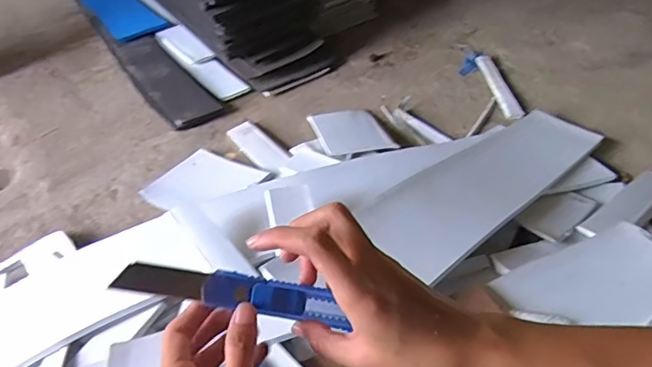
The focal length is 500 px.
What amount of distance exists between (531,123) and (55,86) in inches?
51.44

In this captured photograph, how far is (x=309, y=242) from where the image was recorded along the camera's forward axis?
26.3 cm

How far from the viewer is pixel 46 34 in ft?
5.989

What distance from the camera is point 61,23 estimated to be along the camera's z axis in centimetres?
187.2

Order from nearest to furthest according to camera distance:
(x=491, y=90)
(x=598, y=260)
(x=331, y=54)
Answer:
1. (x=598, y=260)
2. (x=491, y=90)
3. (x=331, y=54)

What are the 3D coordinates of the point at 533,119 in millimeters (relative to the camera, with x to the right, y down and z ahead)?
(454, -140, 1090)

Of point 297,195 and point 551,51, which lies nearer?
point 297,195

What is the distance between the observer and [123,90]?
1433mm

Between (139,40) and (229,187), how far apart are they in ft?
2.808

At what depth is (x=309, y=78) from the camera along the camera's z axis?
4.540 feet

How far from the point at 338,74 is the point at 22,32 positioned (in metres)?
1.218

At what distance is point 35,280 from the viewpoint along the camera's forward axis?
92.1cm

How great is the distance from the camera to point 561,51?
1418 mm

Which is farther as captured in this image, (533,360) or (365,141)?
(365,141)

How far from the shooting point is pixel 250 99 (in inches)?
51.81

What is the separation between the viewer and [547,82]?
4.249 ft

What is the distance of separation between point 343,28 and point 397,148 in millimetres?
491

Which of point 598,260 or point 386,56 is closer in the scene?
point 598,260

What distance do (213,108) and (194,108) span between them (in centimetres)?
4.8

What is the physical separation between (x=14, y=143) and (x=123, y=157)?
33.4 centimetres

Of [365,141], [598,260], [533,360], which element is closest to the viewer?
[533,360]

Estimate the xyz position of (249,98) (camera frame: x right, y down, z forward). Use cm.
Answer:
(-19.9, -22.3, 132.2)

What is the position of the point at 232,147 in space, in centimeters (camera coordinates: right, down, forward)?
(-22.1, -8.5, 120.0)
